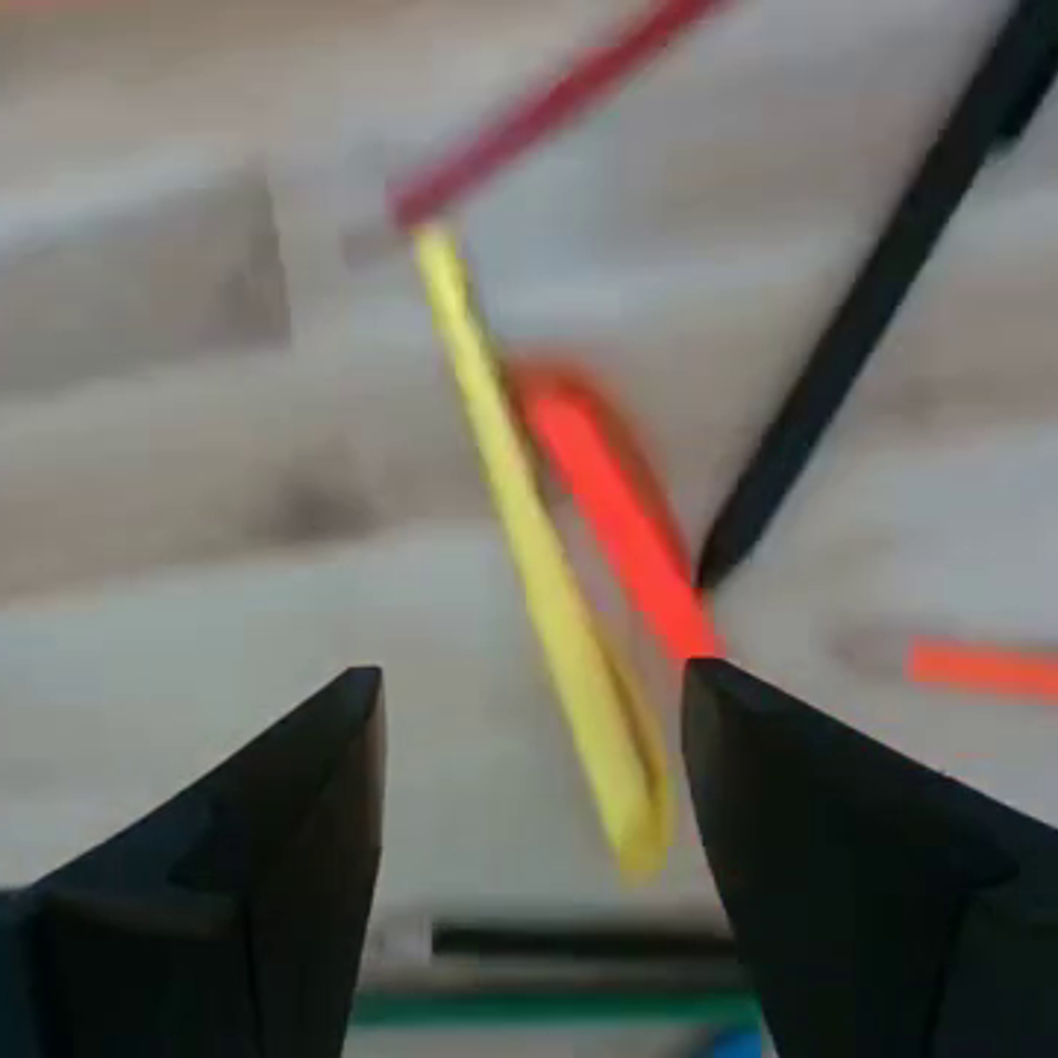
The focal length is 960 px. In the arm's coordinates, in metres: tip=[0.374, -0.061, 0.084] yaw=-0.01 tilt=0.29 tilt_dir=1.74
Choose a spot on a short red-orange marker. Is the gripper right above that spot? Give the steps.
Short red-orange marker: pixel (615, 521)
Going straight down, the gripper lands at: (514, 604)
Offset right in the image ≈ 0.021 m
Offset up in the image ≈ 0.017 m
Image right, in the arm's axes = (cos(yaw), sin(yaw)) = (cos(-0.01), sin(-0.01)) = (1.000, -0.010)
Image up, in the arm's axes = (-sin(yaw), cos(yaw)) = (0.010, 1.000)
Move = offset right × image right + offset up × image up = 0.021 × (1.000, -0.010) + 0.017 × (0.010, 1.000) = (0.021, 0.017) m
Goal = tip + move = (0.374, -0.061) + (0.021, 0.017) = (0.395, -0.044) m
Distance to move = √(0.021² + 0.017²) = 0.027 m
Lined up (within 0.02 m)? 0.027 ≥ 0.02, so no
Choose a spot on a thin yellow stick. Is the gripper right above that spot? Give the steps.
Thin yellow stick: pixel (536, 574)
Going straight down, the gripper lands at: (514, 604)
Offset right in the image ≈ 0.005 m
Offset up in the image ≈ 0.006 m
Image right, in the arm's axes = (cos(yaw), sin(yaw)) = (cos(-0.01), sin(-0.01)) = (1.000, -0.010)
Image up, in the arm's axes = (-sin(yaw), cos(yaw)) = (0.010, 1.000)
Move = offset right × image right + offset up × image up = 0.005 × (1.000, -0.010) + 0.006 × (0.010, 1.000) = (0.005, 0.006) m
Goal = tip + move = (0.374, -0.061) + (0.005, 0.006) = (0.379, -0.055) m
Distance to move = √(0.005² + 0.006²) = 0.008 m
Lined up (within 0.02 m)? 0.008 < 0.02, so yes
